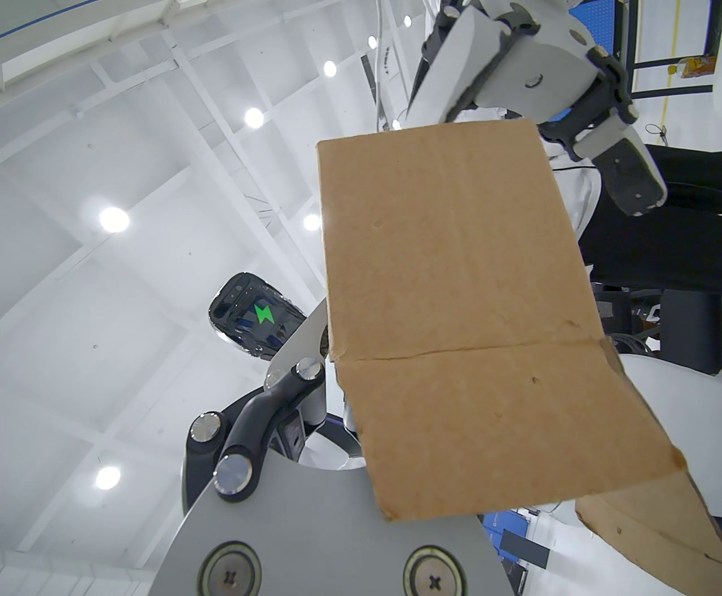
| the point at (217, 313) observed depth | 22.5 inches. |
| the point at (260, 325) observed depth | 22.9 inches. |
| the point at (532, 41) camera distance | 4.1 inches. |
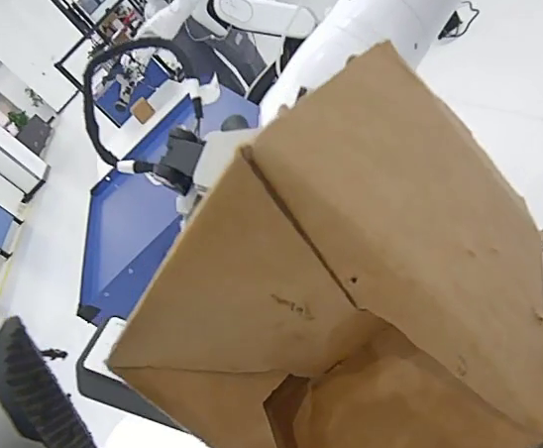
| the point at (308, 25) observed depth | 97.8 inches. |
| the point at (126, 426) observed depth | 25.3 inches. |
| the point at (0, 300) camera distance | 198.2 inches. |
